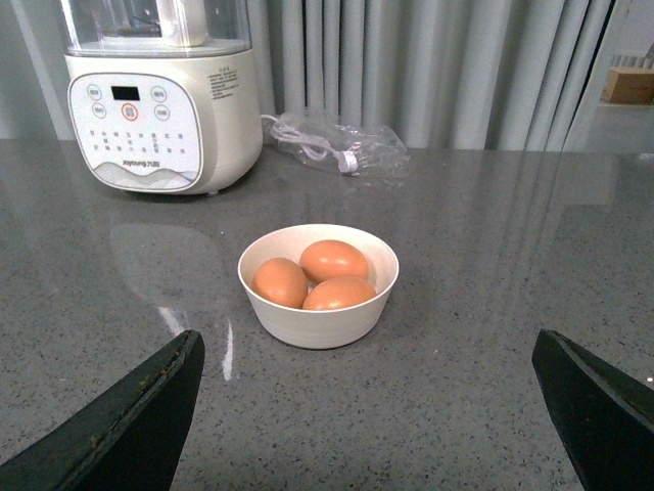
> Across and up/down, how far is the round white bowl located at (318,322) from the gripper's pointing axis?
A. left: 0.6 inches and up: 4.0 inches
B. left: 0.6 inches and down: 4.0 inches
B
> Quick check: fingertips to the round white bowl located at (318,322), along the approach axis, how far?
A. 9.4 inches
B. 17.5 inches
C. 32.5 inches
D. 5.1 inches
D
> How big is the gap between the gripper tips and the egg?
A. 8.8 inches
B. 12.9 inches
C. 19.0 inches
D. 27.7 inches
A
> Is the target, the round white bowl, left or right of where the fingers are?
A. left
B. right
A
